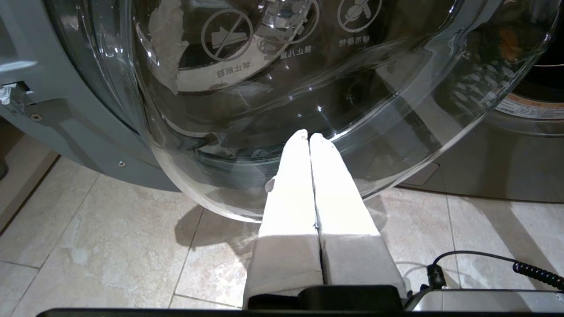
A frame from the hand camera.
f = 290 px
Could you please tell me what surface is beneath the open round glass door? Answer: The tiled floor is beneath the open glass door.
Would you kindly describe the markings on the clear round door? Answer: It has circular warning symbols with diagonal lines through them and printed characters beneath.
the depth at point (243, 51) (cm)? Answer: 29.0 cm.
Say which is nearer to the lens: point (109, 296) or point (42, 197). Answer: Point (109, 296).
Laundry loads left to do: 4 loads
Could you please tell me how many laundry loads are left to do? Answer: 4 loads
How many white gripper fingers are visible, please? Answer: There are two white gripper fingers.
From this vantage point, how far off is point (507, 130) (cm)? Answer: 59.7 cm.
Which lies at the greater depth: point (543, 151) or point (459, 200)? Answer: Point (459, 200).
